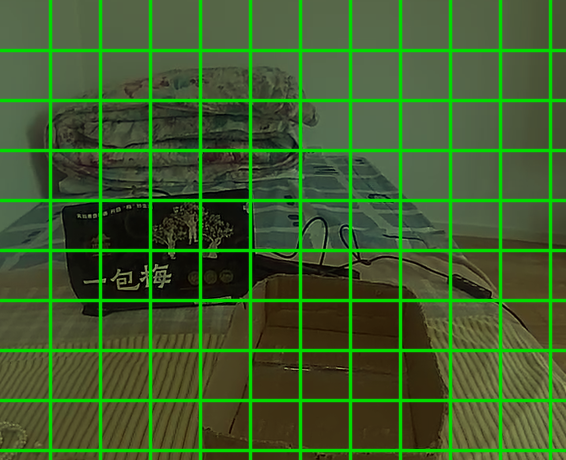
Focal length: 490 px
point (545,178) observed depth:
1.86 metres.
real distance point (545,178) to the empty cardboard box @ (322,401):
1.86 metres.
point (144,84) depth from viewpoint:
1.26 metres.
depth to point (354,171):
1.54 metres.
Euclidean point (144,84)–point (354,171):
0.69 metres.
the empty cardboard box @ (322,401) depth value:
0.41 metres.
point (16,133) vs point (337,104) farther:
Point (337,104).
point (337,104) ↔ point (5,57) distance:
1.13 metres.
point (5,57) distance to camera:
1.07 metres.
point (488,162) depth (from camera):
1.85 metres.
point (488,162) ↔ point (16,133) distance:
1.67 metres.
